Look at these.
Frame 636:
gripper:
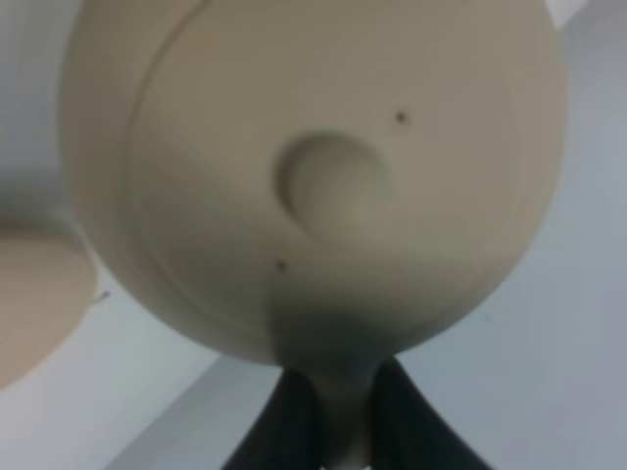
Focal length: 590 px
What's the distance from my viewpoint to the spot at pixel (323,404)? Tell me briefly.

The depth is 0.105 metres.

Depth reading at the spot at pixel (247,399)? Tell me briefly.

Close to 0.455 metres.

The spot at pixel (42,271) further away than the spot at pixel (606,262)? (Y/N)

N.

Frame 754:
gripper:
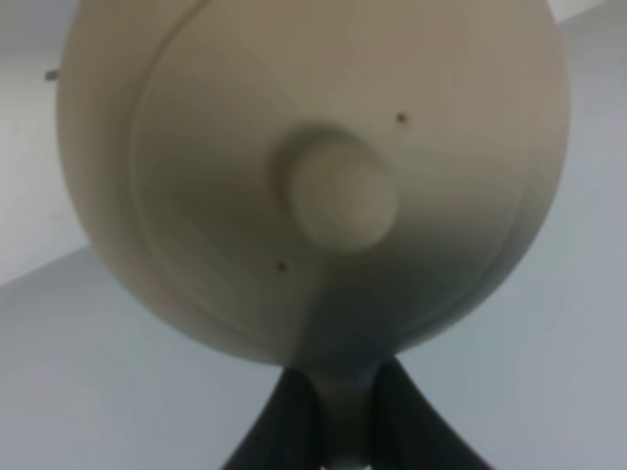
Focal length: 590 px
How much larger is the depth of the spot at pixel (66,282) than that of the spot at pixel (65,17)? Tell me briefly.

That's about 0.222 metres.

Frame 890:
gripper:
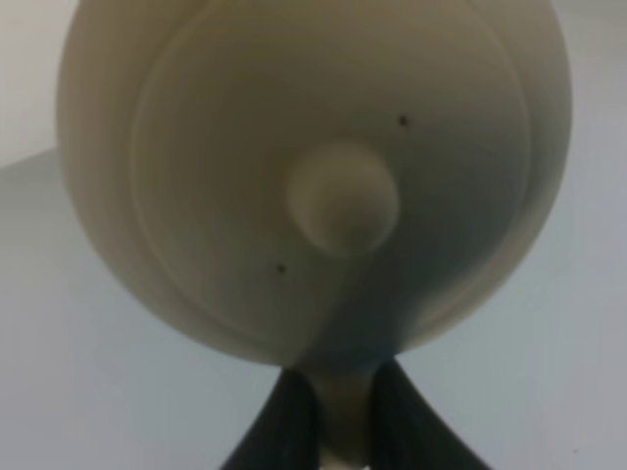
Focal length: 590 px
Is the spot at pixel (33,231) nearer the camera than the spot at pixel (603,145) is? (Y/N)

N.

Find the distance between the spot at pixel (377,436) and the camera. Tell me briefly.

0.100 metres.

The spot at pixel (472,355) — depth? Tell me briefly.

About 0.377 metres from the camera.

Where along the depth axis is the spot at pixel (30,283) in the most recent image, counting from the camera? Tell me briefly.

0.420 metres or so.

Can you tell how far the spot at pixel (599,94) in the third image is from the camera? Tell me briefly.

The camera is 0.353 metres from the spot at pixel (599,94) in the third image.

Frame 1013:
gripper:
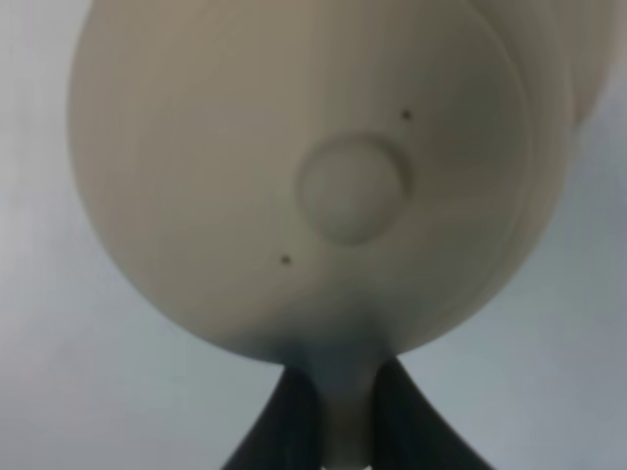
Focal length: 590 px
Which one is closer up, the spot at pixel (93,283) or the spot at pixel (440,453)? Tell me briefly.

The spot at pixel (440,453) is in front.

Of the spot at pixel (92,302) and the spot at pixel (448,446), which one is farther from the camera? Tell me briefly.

I think the spot at pixel (92,302).

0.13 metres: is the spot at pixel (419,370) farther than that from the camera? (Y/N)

Y.

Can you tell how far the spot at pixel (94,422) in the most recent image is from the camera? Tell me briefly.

About 0.210 metres from the camera.

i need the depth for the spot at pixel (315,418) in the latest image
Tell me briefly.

Close to 0.101 metres.

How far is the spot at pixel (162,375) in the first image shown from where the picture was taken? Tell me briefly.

I'd say 0.396 metres.

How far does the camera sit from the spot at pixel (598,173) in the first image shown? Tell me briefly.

About 0.391 metres from the camera.

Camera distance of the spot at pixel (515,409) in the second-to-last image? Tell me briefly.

It's 0.373 metres away.

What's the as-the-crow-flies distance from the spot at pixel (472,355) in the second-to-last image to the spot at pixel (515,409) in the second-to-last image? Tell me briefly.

0.042 metres

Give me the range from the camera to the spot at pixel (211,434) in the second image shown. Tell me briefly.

Looks like 0.405 metres.

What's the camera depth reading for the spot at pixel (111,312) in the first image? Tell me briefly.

It's about 0.270 metres away.

